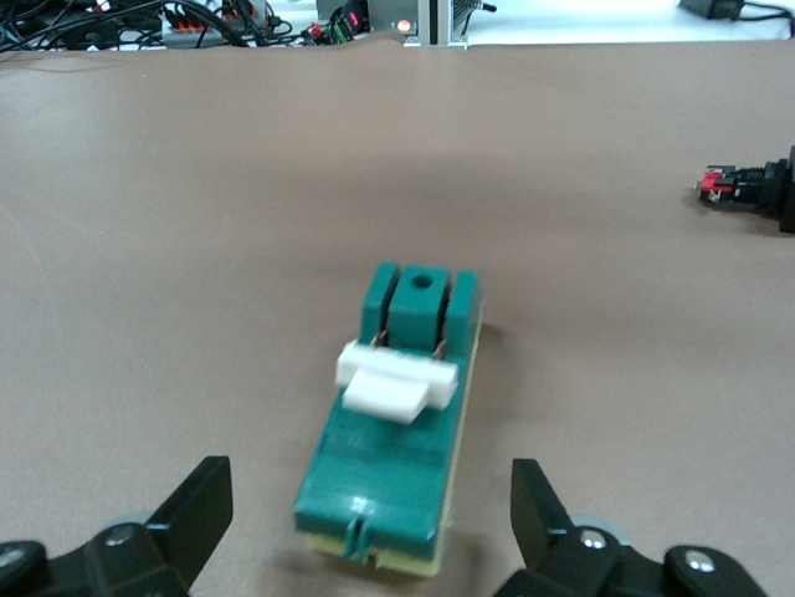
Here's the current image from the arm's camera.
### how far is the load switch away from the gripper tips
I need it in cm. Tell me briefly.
Around 2.1 centimeters to the load switch.

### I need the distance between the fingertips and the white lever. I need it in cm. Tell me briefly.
I estimate 3.9 centimeters.

